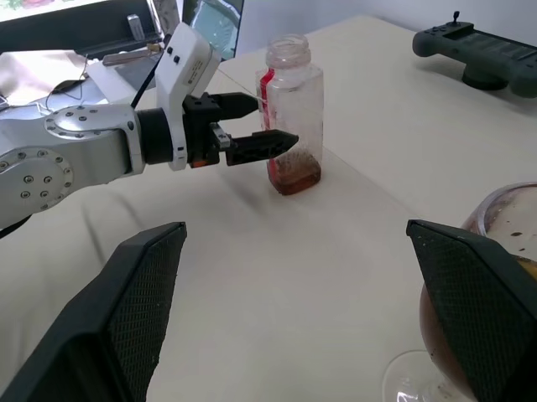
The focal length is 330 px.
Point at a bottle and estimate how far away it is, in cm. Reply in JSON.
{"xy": [289, 85], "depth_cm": 29.8}
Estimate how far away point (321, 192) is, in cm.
37.0
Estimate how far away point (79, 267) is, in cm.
32.3
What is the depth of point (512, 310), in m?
0.061
